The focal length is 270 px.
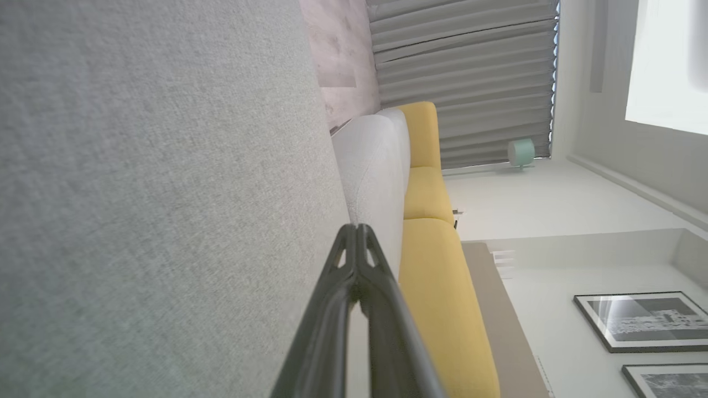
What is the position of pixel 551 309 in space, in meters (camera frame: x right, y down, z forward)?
(1.189, 0.599, 1.588)

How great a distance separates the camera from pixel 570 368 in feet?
4.130

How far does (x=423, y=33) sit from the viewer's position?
3047 millimetres

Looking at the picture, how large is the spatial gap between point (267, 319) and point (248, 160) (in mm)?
107

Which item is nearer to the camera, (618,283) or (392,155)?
(392,155)

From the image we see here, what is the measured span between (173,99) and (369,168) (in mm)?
679

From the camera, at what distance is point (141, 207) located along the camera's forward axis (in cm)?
10.9

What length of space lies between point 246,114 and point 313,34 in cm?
142.2

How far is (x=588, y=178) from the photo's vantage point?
2572 mm

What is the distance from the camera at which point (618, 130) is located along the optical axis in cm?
245.0

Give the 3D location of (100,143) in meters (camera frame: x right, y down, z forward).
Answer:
(-0.093, -0.025, 0.096)

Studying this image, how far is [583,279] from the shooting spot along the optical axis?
5.747ft

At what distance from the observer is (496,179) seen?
9.674ft

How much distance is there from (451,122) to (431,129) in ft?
2.803

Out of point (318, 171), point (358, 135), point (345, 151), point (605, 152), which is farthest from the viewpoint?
point (605, 152)

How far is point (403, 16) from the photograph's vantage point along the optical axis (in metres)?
3.015

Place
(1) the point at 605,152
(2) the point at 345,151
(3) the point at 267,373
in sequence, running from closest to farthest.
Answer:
(3) the point at 267,373
(2) the point at 345,151
(1) the point at 605,152

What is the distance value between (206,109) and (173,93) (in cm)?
2.0

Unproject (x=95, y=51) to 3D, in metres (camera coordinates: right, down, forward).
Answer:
(-0.097, -0.060, 0.095)

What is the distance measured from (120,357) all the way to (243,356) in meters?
0.070

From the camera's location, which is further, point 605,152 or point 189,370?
point 605,152

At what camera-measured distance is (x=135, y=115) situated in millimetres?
109

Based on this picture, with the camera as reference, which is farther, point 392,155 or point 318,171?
point 392,155
